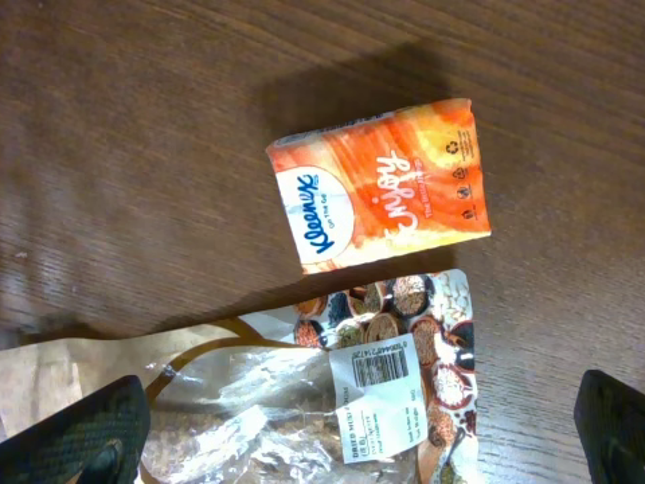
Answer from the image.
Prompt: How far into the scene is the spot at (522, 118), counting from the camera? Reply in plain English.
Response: Estimated at 17.1 centimetres.

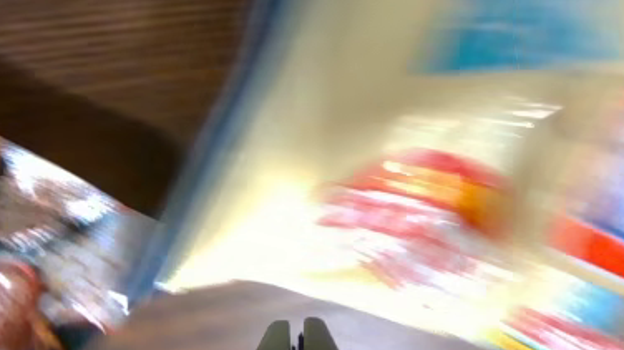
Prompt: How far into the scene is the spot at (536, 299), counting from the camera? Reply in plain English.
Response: Estimated at 14.1 centimetres.

